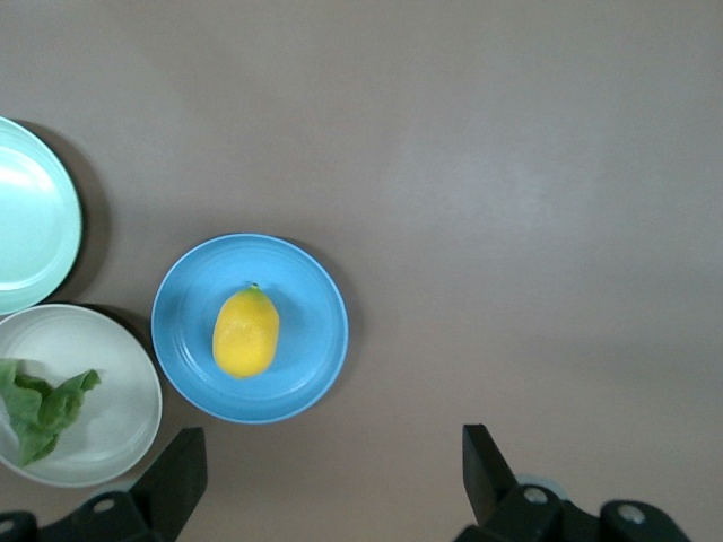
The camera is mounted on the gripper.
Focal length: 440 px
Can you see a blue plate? yes
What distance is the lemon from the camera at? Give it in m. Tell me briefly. From the lens, the lemon is about 0.399 m away.
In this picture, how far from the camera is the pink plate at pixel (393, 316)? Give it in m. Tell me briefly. I can't answer that: there isn't a pink plate in the photo.
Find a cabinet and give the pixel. I'd need a view that shows the cabinet, and this one doesn't.
